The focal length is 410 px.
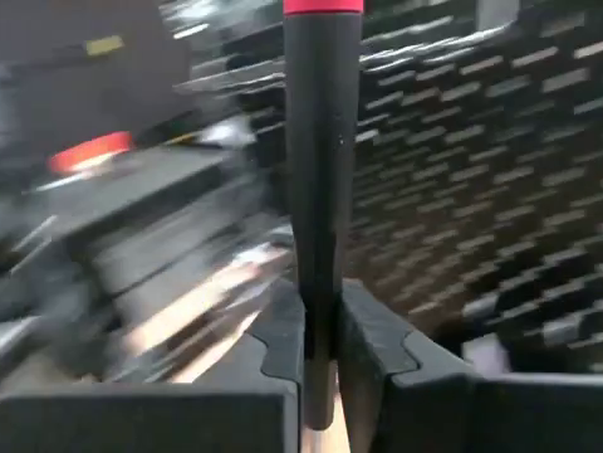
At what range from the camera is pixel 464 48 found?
0.812ft

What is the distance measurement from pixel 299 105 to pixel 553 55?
0.208 meters

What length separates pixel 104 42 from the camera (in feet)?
4.086

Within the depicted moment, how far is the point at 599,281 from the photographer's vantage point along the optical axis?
0.257 m

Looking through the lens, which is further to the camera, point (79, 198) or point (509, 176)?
point (79, 198)

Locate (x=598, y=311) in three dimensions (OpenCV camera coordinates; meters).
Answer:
(0.187, 0.053, 0.264)

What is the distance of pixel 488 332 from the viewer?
0.314 m

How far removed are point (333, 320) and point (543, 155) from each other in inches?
8.25

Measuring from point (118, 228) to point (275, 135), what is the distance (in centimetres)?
63.1

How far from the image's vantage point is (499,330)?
30.7cm

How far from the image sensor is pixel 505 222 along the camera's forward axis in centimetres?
27.2

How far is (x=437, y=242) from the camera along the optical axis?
0.310 m

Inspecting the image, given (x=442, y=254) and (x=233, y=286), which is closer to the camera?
(x=442, y=254)

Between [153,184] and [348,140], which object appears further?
[153,184]

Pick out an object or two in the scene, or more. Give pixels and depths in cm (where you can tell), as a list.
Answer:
- peg board (525, 152): 24.7 cm
- red end cap (323, 5)

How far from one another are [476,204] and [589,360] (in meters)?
0.127

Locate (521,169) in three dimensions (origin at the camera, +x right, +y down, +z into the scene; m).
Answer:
(0.133, -0.035, 0.252)

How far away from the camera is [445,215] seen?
11.62 inches
